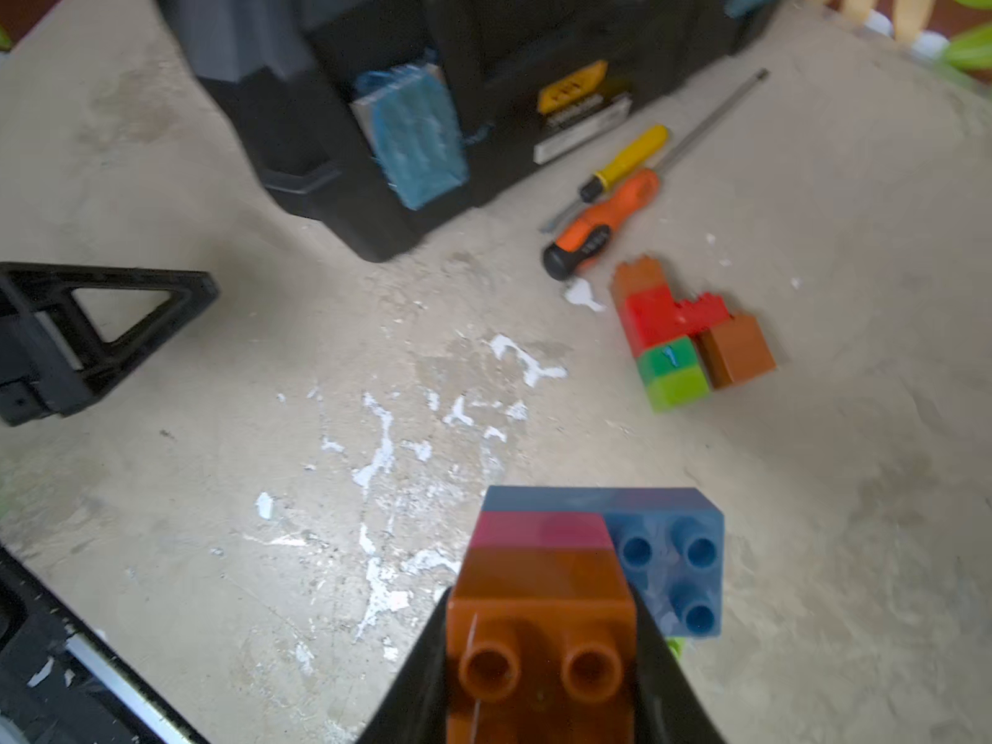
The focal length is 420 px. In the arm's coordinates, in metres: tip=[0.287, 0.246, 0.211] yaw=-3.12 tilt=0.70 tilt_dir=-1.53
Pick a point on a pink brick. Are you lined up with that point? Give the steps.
Pink brick: pixel (504, 528)
Spot straight below the gripper: (535, 609)
Gap right in the image ≈ -0.007 m
Gap up in the image ≈ 0.016 m
Image right, in the arm's axes = (cos(yaw), sin(yaw)) = (cos(-3.12), sin(-3.12)) = (-1.000, -0.022)
Image up, in the arm's axes = (-sin(yaw), cos(yaw)) = (0.022, -1.000)
Move = gap right × image right + gap up × image up = -0.007 × (-1.000, -0.022) + 0.016 × (0.022, -1.000) = (0.007, -0.016) m
New position = tip + move = (0.287, 0.246) + (0.007, -0.016) = (0.294, 0.230) m
Length of the move = √(0.007² + (-0.016)²) = 0.017 m
Lined up (within 0.02 m)? 0.017 < 0.02, so yes
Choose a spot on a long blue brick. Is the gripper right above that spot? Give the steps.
Long blue brick: pixel (666, 525)
Spot straight below the gripper: (535, 609)
Gap right in the image ≈ 0.033 m
Gap up in the image ≈ 0.016 m
Image right, in the arm's axes = (cos(yaw), sin(yaw)) = (cos(-3.12), sin(-3.12)) = (-1.000, -0.022)
Image up, in the arm's axes = (-sin(yaw), cos(yaw)) = (0.022, -1.000)
Move = gap right × image right + gap up × image up = 0.033 × (-1.000, -0.022) + 0.016 × (0.022, -1.000) = (-0.033, -0.017) m
New position = tip + move = (0.287, 0.246) + (-0.033, -0.017) = (0.254, 0.229) m
Length of the move = √((-0.033)² + (-0.017)²) = 0.037 m
Lined up (within 0.02 m)? 0.037 ≥ 0.02, so no
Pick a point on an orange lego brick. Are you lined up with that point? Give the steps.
Orange lego brick: pixel (736, 354)
Spot straight below the gripper: (535, 609)
Gap right in the image ≈ 0.131 m
Gap up in the image ≈ 0.103 m
Image right, in the arm's axes = (cos(yaw), sin(yaw)) = (cos(-3.12), sin(-3.12)) = (-1.000, -0.022)
Image up, in the arm's axes = (-sin(yaw), cos(yaw)) = (0.022, -1.000)
Move = gap right × image right + gap up × image up = 0.131 × (-1.000, -0.022) + 0.103 × (0.022, -1.000) = (-0.129, -0.106) m
New position = tip + move = (0.287, 0.246) + (-0.129, -0.106) = (0.158, 0.140) m
Length of the move = √((-0.129)² + (-0.106)²) = 0.167 m
Lined up (within 0.02 m)? 0.167 ≥ 0.02, so no
